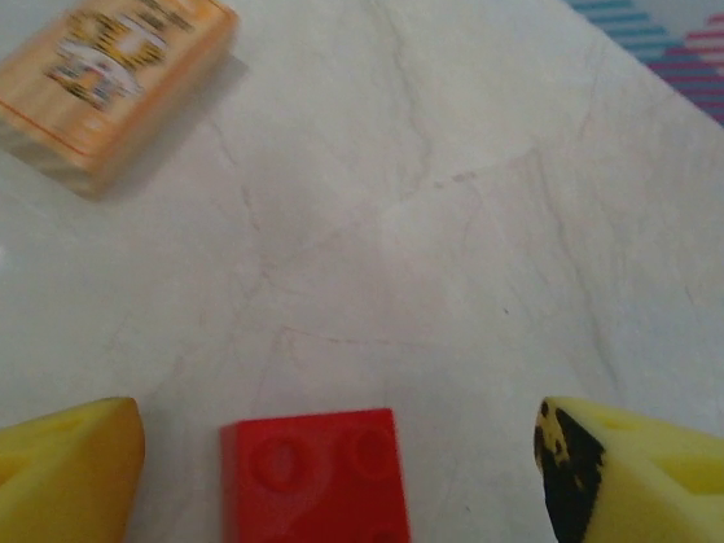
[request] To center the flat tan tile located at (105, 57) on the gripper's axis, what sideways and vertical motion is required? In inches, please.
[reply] Left: 2 in, up: 2 in
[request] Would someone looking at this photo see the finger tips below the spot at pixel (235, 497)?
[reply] No
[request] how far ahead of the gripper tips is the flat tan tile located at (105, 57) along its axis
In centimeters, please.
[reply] 5 cm
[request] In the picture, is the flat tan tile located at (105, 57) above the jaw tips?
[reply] Yes
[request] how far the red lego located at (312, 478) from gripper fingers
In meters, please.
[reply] 0.01 m
